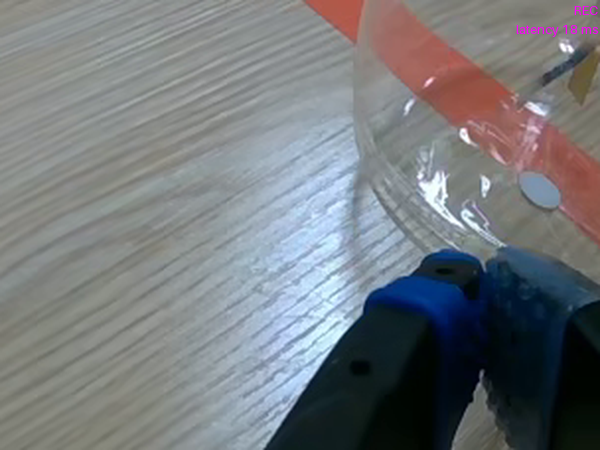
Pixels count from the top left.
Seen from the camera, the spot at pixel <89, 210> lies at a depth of 177 mm.
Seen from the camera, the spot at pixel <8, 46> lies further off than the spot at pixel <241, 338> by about 54 mm.
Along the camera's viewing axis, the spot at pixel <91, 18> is 216 mm out.
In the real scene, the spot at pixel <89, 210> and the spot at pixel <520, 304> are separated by 103 mm, point to point.
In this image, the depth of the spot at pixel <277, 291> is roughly 163 mm.
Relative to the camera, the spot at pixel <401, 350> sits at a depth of 97 mm.
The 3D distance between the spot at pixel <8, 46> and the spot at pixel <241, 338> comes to 106 mm.
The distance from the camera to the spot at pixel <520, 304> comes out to 110 mm.
